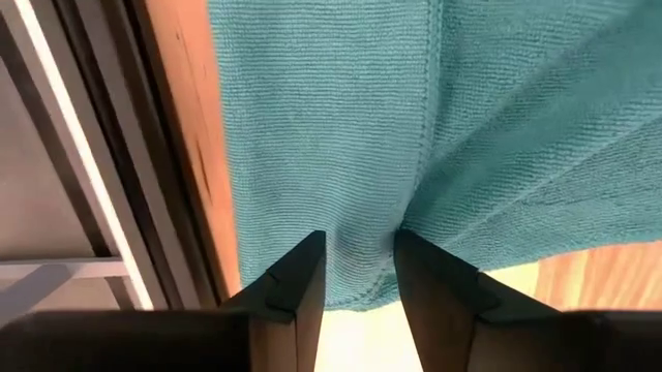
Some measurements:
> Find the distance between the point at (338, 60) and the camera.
3.8 inches
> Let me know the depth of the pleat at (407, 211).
4.4 inches
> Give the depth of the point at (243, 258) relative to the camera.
5.1 inches
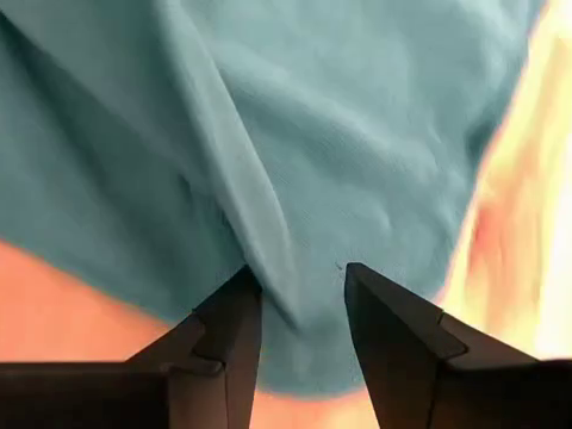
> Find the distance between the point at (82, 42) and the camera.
4.3 inches
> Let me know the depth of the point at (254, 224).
4.8 inches
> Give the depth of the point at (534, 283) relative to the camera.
7.1 inches
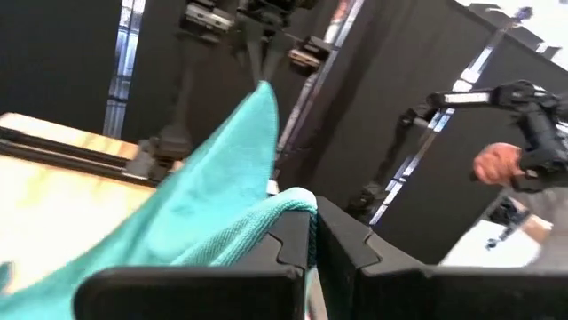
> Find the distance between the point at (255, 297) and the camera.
1.4 inches
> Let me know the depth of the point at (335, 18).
48.9 inches
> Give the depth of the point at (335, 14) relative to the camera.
48.6 inches
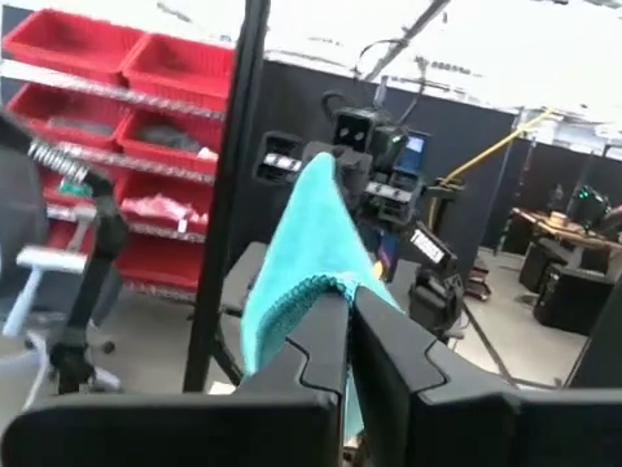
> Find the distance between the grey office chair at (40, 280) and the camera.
70.2 inches
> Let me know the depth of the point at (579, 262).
200.4 inches
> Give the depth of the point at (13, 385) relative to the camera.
82.6 inches
